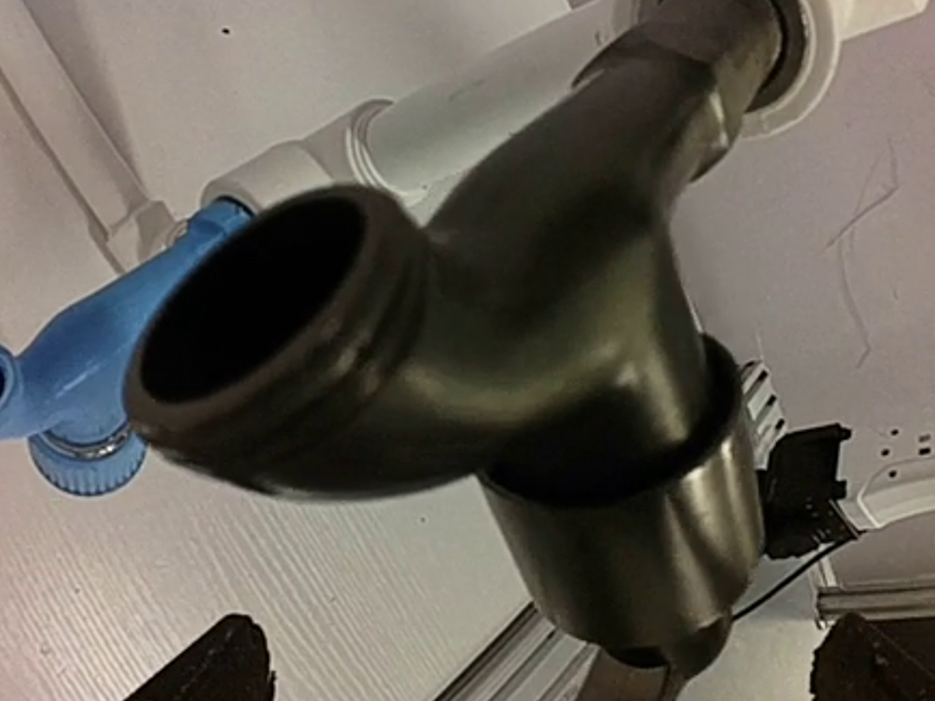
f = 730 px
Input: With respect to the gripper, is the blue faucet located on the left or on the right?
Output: Left.
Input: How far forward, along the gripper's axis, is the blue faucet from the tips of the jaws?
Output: 5.1 centimetres.
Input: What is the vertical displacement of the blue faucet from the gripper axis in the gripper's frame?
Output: 0.4 centimetres up.
